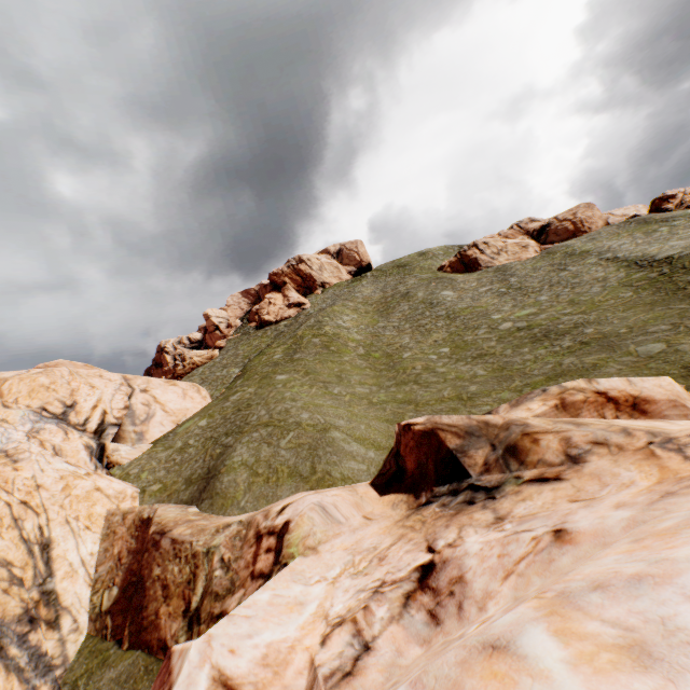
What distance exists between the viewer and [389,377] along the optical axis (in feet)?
92.0

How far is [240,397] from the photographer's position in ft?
89.7

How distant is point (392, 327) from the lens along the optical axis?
137 feet

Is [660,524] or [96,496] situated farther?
[96,496]

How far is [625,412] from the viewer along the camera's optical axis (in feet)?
40.5

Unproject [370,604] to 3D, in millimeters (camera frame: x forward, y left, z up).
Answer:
(6535, -480, -4912)

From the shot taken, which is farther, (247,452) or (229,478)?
(247,452)

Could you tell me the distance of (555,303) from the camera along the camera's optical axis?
100 ft

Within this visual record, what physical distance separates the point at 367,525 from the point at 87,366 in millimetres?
28360

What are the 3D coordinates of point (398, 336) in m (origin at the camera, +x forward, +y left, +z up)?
(38.25, -5.92, 0.90)

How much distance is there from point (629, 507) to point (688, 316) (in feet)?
64.2

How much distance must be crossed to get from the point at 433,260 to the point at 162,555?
7337cm

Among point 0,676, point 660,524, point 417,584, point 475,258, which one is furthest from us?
point 475,258

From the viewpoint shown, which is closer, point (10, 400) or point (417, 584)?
point (417, 584)

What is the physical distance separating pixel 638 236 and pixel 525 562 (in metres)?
46.2

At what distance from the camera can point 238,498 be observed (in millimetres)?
15258

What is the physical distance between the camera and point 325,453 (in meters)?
16.8

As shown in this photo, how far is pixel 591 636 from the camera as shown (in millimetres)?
2184

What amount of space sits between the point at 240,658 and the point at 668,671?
6.25 m

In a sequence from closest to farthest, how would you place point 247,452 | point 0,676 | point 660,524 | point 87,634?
point 660,524, point 0,676, point 87,634, point 247,452

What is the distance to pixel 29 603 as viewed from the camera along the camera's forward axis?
421 inches

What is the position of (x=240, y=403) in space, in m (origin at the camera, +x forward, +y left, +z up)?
(25.94, 7.82, -4.42)

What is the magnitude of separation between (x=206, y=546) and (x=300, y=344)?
27.0 metres
